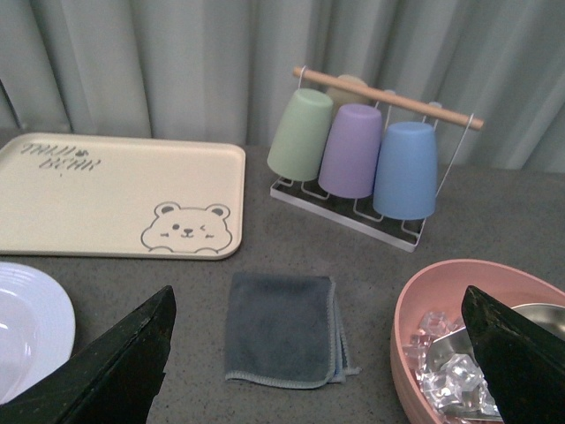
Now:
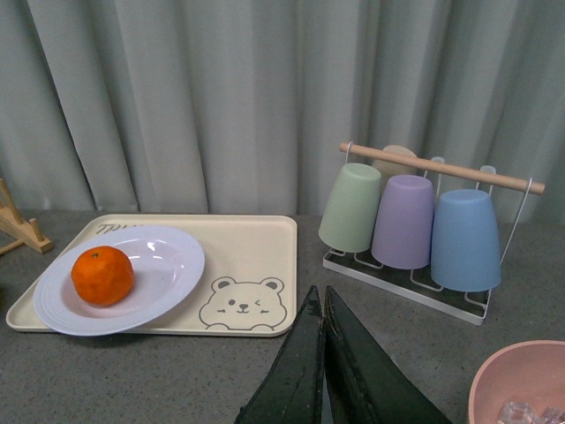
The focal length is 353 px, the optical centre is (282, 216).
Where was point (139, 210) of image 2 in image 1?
[71, 130]
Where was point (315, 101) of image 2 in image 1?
[270, 20]
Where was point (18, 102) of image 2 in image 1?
out of view
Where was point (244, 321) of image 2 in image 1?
[188, 244]
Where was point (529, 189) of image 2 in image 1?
[469, 124]
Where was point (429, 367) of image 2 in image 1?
[364, 288]
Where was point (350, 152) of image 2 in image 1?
[303, 77]
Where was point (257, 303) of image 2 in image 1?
[202, 228]
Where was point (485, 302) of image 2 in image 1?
[418, 232]
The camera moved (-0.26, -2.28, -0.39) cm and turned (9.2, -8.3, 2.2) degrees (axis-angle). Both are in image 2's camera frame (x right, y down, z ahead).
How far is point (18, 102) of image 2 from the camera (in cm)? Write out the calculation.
Same point in image 1: out of view, so can't triangulate
Depth ≈ 58.8 cm
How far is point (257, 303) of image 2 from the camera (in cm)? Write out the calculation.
Same point in image 1: (202, 228)
Lens distortion: small
Corrected for the turn = (202, 228) rotated by (-9.2, 8.3, -2.2) degrees = (255, 287)
Disparity in y = 287 - 303 = -16 px
Pixels from centre = 287 - 216 = 71 px
Depth = (focal length * move down - pixels from centre * move ahead) / disparity = (353 * (-2.28) - 71 * (-0.39)) / (-16) = (-804.84 - (-27.69)) / (-16) = -777.15 / (-16) = 48.6 cm
